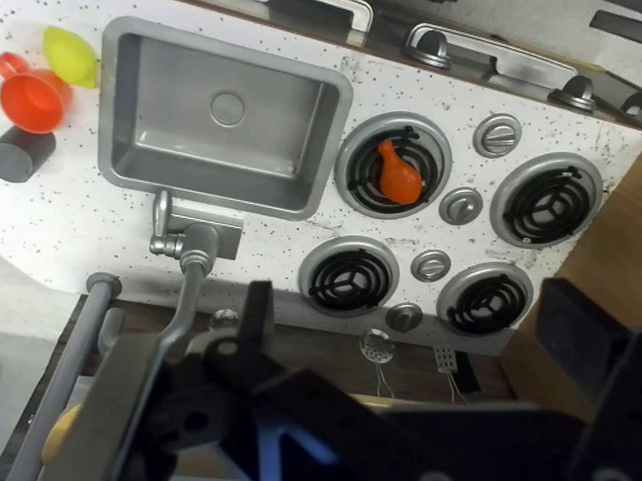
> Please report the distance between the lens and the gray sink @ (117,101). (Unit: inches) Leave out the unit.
19.9
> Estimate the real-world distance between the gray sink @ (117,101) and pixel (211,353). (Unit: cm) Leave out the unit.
46.8
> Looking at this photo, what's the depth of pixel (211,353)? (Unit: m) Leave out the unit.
0.111
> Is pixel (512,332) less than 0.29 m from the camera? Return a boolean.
false
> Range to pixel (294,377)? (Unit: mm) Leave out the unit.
95
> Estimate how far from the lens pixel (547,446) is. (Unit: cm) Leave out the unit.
8.6
